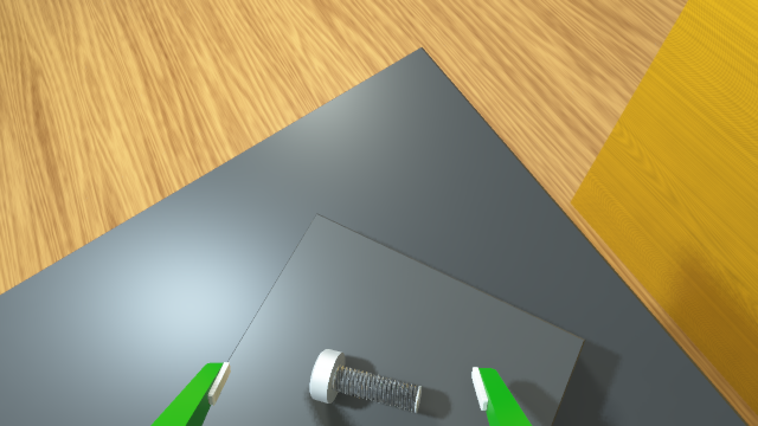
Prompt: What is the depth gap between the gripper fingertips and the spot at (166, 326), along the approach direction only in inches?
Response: Along the gripper's pointing direction, the spot at (166, 326) lies ahead of the fingertips by 3.1in.

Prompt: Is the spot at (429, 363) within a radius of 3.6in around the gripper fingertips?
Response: Yes.

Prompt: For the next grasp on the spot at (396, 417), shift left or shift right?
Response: To line up with the spot at (396, 417), the gripper must shift right.

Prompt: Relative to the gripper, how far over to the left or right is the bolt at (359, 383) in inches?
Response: Seen from the wrist camera, the bolt at (359, 383) is offset from the fingertips by 0.1in to the right.

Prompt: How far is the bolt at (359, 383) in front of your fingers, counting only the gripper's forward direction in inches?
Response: Projected onto the approach axis, the distance from the fingertips to the bolt at (359, 383) comes to 0.3in.

